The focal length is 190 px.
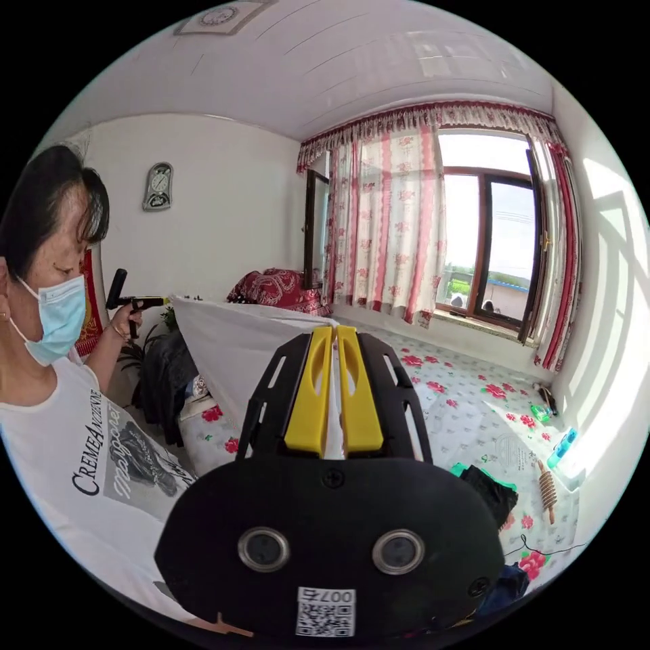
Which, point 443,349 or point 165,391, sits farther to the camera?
point 443,349

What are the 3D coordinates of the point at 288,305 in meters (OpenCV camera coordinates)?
(-0.403, -0.327, 2.167)

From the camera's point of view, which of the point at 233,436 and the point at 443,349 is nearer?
the point at 233,436

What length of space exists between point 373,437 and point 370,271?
2.145 m

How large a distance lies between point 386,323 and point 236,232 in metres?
2.047

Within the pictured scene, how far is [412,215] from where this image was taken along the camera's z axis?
1.578 m

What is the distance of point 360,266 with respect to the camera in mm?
2084

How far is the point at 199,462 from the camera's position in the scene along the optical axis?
24.39 inches

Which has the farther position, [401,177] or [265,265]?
[265,265]

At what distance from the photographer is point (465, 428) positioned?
83.0 cm

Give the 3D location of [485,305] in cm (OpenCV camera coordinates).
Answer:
(165.9, -28.2, 152.5)

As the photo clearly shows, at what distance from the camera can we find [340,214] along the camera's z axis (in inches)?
80.64

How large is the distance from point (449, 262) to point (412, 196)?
0.767 meters

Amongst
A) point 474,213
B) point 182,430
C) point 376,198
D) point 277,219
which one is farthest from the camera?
point 277,219

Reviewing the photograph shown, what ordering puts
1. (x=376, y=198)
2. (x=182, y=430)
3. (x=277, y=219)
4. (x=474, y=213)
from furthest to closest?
(x=277, y=219) > (x=376, y=198) > (x=474, y=213) > (x=182, y=430)

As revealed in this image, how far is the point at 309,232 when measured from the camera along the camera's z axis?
2010mm

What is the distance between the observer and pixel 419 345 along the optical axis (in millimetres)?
1848

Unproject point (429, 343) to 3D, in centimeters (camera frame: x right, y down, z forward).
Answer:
(111.8, 10.7, 182.4)

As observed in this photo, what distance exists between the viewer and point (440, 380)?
4.247ft

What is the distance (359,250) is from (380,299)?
24.16 inches

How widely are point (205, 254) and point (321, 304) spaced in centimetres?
154.2

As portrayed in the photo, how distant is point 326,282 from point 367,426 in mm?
2406

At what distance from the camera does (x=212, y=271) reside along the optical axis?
1.902 metres
